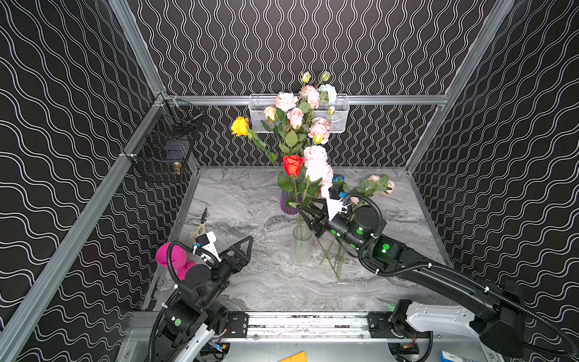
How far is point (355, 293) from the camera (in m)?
0.83
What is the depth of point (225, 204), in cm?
107.0
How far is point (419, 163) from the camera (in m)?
1.19
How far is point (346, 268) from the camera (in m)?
0.89
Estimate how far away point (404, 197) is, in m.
1.10
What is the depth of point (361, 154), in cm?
119.6
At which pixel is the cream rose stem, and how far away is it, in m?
(270, 112), 0.810 m
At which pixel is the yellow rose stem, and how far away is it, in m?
(239, 125), 0.777 m
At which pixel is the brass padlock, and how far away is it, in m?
(177, 165), 0.830 m
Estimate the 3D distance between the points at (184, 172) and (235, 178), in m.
0.27
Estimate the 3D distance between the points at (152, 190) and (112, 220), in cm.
22.5
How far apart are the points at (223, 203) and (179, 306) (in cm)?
58.6
